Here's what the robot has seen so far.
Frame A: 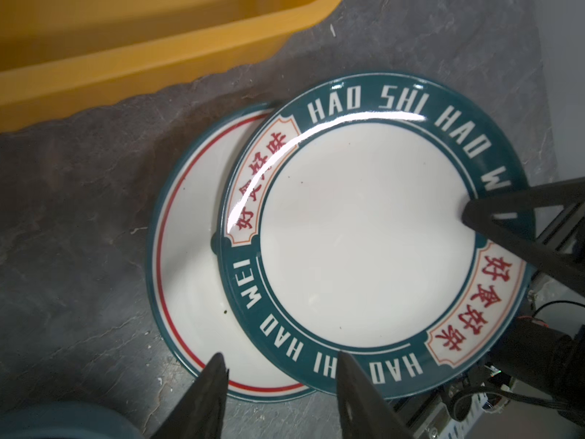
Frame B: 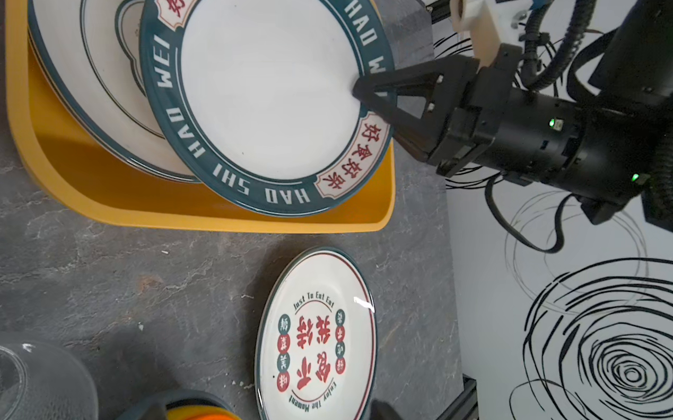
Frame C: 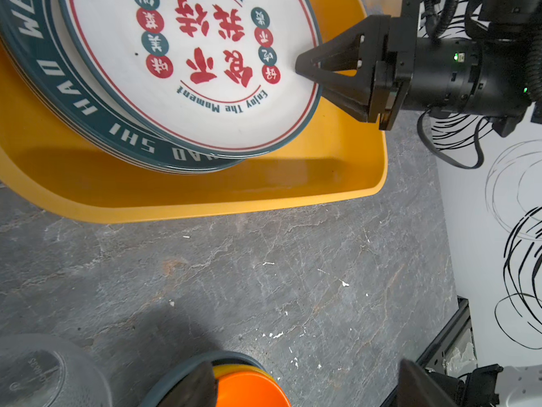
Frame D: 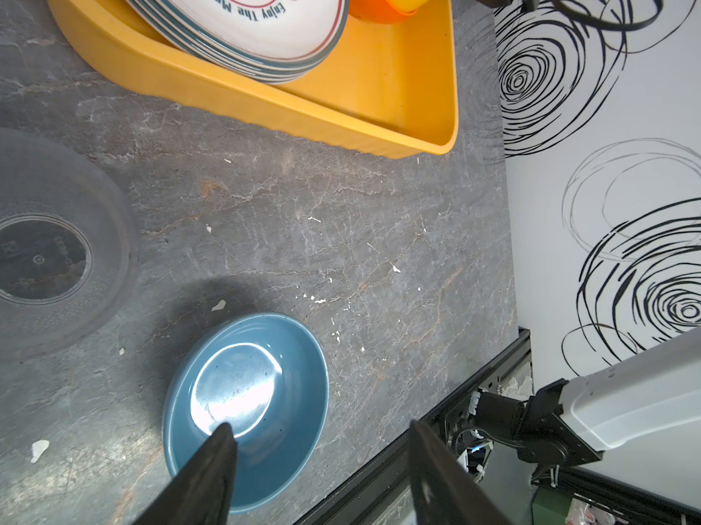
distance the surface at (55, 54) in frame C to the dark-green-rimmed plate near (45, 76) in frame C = 0.8 inches
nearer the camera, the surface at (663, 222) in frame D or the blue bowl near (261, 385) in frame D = The blue bowl near (261, 385) in frame D
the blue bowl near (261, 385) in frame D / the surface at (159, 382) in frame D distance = 2.9 inches
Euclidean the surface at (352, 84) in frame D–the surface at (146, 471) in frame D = 14.3 inches
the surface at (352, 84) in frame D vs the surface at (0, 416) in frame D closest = The surface at (0, 416) in frame D
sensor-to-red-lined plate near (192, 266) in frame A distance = 6.2 inches
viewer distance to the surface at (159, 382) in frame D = 7.1 inches
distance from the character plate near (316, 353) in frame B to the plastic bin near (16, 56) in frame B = 13.7 inches
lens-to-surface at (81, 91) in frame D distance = 6.3 inches
